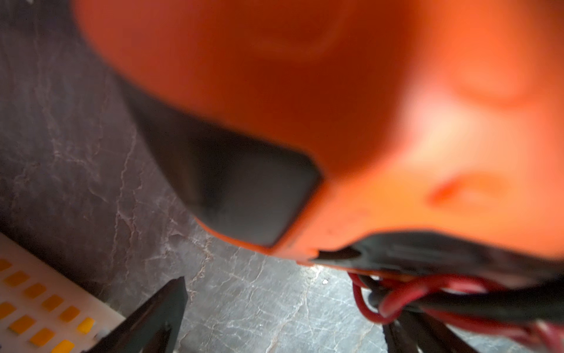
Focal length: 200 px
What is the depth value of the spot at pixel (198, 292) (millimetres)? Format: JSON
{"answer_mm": 129}
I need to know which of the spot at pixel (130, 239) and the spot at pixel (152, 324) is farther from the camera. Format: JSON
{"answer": "spot at pixel (130, 239)"}
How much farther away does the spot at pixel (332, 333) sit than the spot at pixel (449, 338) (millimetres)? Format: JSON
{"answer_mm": 70}
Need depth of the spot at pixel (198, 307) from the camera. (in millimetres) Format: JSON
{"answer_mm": 132}
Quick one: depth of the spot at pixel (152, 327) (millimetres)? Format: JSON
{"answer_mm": 71}
